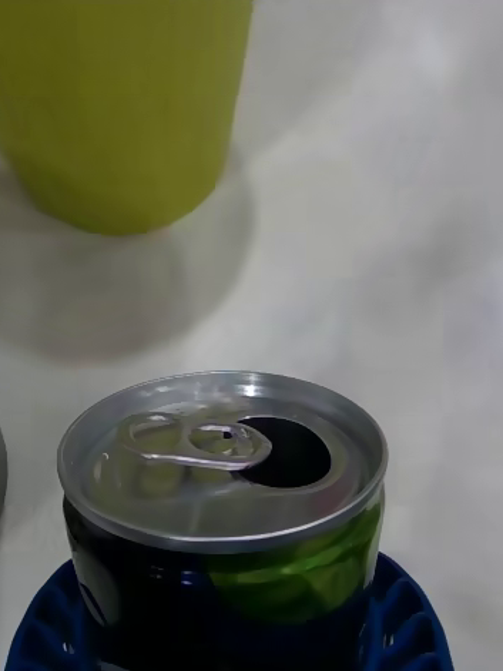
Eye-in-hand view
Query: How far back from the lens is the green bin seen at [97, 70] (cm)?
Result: The depth is 24.2cm.
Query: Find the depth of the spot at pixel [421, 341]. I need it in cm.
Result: Approximately 38.2cm.
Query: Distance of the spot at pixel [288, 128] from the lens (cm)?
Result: Roughly 43.5cm.
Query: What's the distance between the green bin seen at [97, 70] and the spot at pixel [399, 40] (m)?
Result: About 0.321m, straight-line.
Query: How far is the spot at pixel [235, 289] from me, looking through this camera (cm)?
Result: Close to 38.7cm.
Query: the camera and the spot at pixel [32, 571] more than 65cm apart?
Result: No
